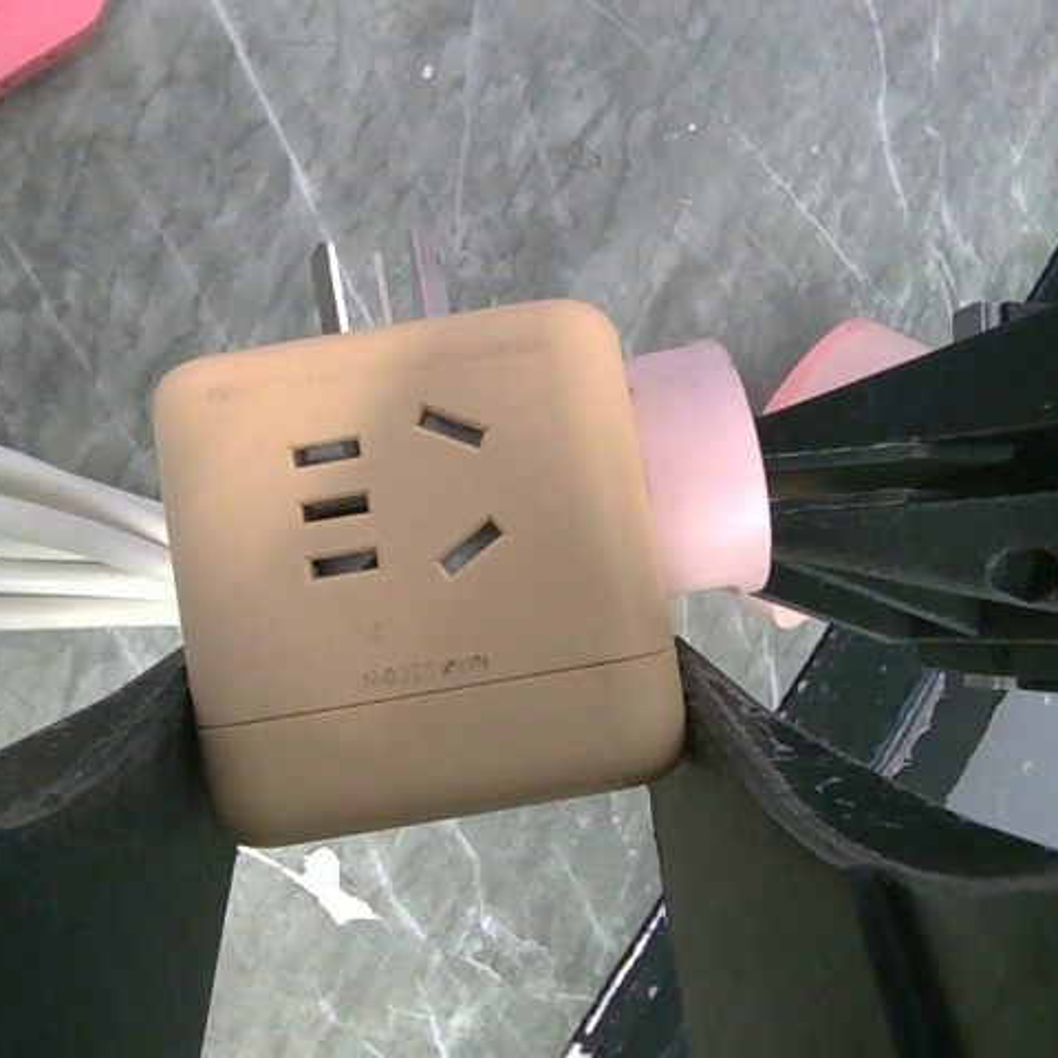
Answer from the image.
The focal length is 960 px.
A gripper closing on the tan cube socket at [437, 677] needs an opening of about 2.1 inches.
